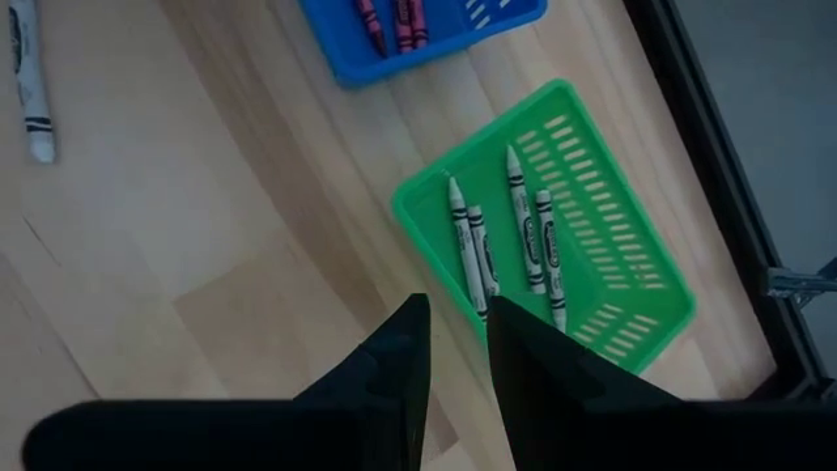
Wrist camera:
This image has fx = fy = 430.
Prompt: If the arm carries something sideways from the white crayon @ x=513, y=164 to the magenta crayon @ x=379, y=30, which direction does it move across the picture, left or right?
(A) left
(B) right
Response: A

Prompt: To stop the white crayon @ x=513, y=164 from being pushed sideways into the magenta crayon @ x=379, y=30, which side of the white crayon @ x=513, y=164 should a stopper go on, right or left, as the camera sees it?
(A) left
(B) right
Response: A

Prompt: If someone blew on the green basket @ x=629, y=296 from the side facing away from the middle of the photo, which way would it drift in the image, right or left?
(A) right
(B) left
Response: B

